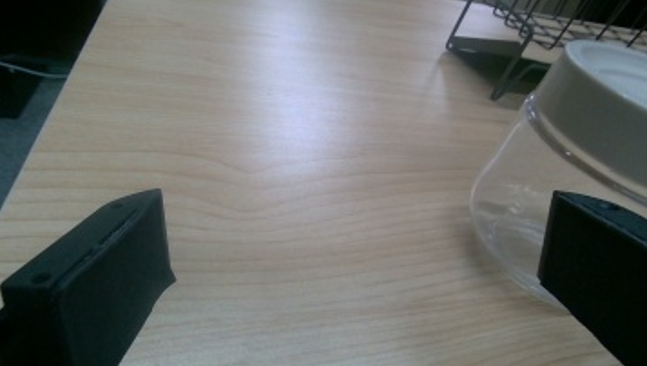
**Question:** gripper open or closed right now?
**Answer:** Open

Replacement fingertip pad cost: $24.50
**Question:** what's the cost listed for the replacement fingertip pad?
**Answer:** $24.50

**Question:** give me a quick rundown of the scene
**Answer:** Two dark gripper fingers reach in from the left and right edges over a light wood-grain surface. A clear container with a pale lid is at the right, partly behind the right finger. Part of a dark wire rack shows at the top right, and there's a dark area with a thin cable at the top left.

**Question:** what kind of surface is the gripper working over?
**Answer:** It's a light wood-grain tabletop.

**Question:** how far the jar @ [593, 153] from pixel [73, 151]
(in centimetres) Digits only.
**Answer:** 19.9

